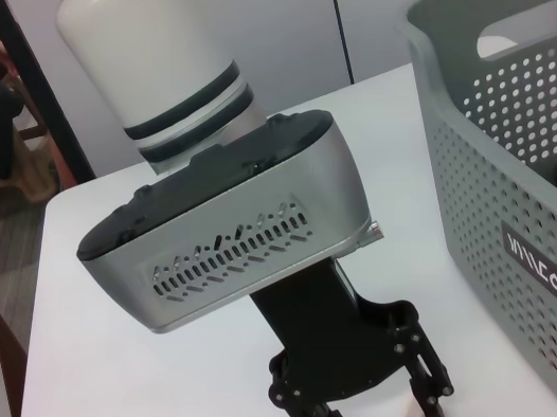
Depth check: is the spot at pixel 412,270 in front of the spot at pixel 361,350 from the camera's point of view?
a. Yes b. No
b
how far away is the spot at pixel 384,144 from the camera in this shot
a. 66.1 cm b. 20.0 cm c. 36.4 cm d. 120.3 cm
a
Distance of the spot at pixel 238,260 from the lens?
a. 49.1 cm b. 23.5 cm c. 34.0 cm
b
